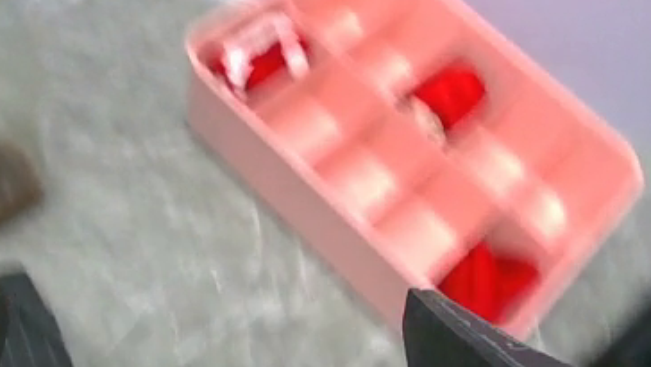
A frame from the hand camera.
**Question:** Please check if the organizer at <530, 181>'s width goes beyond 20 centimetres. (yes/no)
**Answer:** Yes.

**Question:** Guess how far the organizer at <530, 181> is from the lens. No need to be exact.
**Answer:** 0.61 metres.

